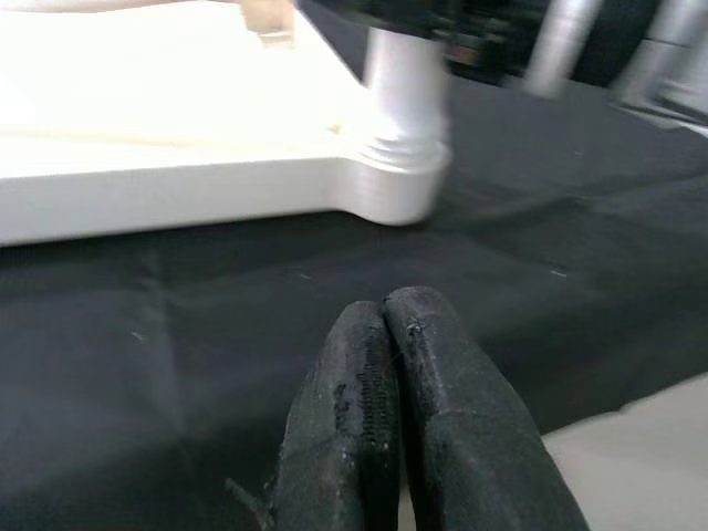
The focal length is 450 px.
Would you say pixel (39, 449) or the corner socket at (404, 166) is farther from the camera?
The farther one is the corner socket at (404, 166).
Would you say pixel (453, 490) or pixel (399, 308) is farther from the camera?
The farther one is pixel (399, 308).
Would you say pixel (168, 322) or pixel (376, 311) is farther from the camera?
The farther one is pixel (168, 322).
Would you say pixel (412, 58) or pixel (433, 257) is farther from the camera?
The farther one is pixel (433, 257).
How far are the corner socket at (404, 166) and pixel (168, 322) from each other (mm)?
That's roughly 130 mm.
